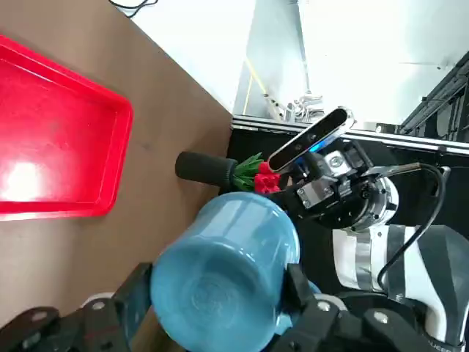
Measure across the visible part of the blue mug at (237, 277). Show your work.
Real span ≈ 5.8 cm
Edge pixels: (161, 254), (281, 291)
Span in pixels = sqrt((281 - 161)^2 + (291 - 254)^2) = 126 px
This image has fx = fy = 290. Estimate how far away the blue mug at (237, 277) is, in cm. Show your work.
Distance = focal length * real span / span in pixels = 290 * 5.8 / 126 = 13.3 cm
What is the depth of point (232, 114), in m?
1.324
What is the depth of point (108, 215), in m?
0.686
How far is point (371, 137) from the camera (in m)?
1.110
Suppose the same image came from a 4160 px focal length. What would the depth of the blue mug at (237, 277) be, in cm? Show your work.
Distance = focal length * real span / span in pixels = 4160 * 5.8 / 126 = 191.5 cm
